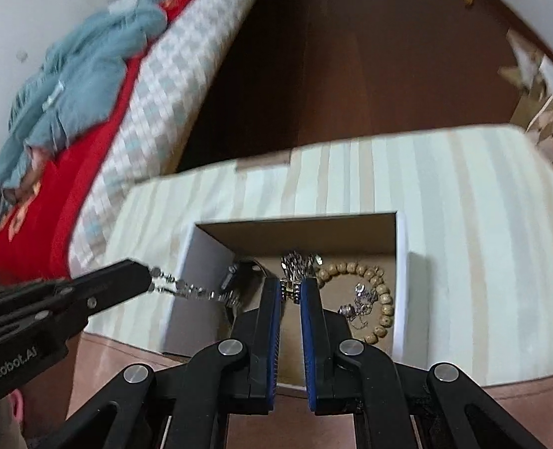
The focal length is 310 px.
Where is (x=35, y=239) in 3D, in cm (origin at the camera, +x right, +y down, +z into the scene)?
(-47.5, 3.7, 46.6)

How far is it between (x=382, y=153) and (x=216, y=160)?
888 mm

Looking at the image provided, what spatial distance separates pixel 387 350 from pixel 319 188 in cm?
17.0

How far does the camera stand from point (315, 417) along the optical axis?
21.0cm

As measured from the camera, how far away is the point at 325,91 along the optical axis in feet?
3.405

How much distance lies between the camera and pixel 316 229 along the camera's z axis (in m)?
0.229

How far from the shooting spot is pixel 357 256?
25.5cm

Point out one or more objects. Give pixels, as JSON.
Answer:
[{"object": "small clasp", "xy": [288, 290]}, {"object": "silver chain", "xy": [192, 290]}]

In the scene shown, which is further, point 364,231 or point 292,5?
point 292,5

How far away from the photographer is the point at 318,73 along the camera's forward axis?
1108 mm

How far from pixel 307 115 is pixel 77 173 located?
0.771 meters

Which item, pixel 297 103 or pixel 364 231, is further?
pixel 297 103

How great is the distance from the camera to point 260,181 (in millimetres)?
347

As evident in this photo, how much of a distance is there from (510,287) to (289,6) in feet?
6.494

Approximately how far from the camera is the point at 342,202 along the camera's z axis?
28.9 cm

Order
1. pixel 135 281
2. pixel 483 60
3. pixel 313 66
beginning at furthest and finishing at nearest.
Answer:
pixel 313 66 > pixel 483 60 > pixel 135 281

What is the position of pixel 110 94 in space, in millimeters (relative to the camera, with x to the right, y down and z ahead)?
(-377, -284, 573)

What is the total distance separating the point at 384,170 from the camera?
0.284 m
